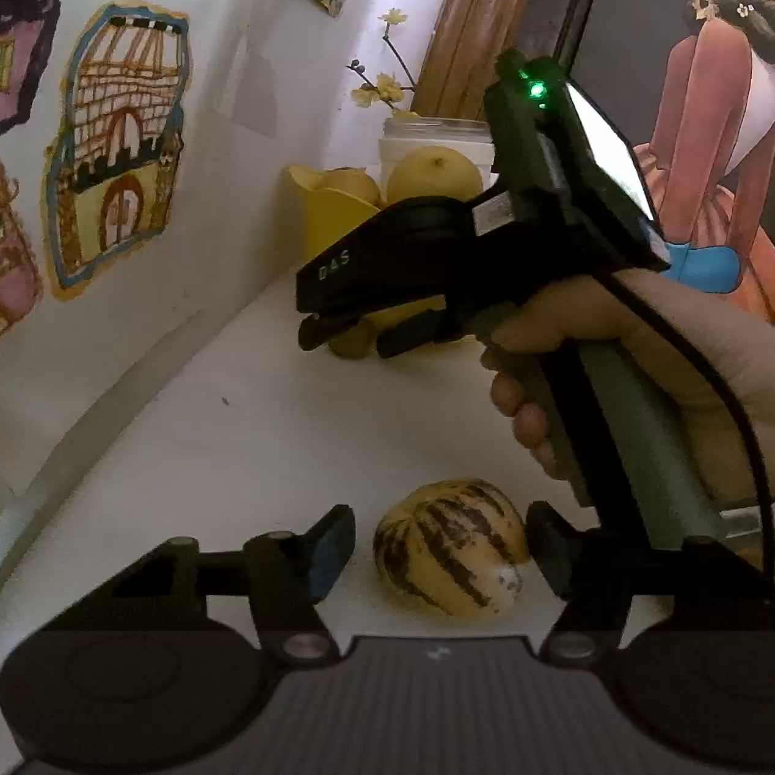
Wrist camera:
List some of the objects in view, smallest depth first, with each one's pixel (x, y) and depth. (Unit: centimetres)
- striped yellow melon: [454, 548], 12.5 cm
- yellow round fruit: [440, 171], 21.8 cm
- clear plastic container: [473, 139], 26.4 cm
- yellow round fruit: [355, 182], 26.7 cm
- small brown fruit: [356, 343], 28.2 cm
- yellow flower: [364, 96], 29.0 cm
- yellow flower: [389, 90], 29.4 cm

